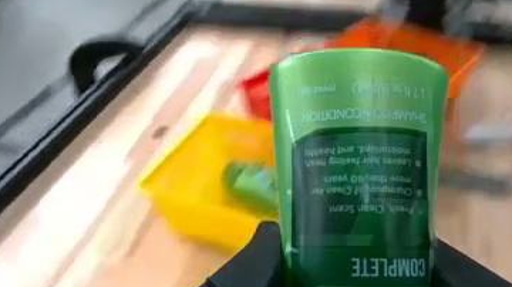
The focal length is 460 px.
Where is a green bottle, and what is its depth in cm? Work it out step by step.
Position in the image: (357, 220)
Edges: (280, 237), (431, 237)
Size in pixels = 431 - 280 = 151 px
Physical size ≈ 2.8 cm
Depth = focal length × physical size / size in pixels = 460 × 2.8 / 151 = 8.5 cm
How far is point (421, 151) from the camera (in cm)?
8.7
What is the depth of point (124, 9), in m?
3.203
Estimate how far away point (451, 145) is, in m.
0.487
